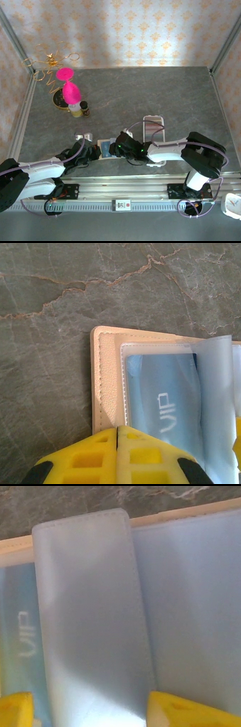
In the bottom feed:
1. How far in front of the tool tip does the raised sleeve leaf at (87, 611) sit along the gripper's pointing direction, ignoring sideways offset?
1.2cm
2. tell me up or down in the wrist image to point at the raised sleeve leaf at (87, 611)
up
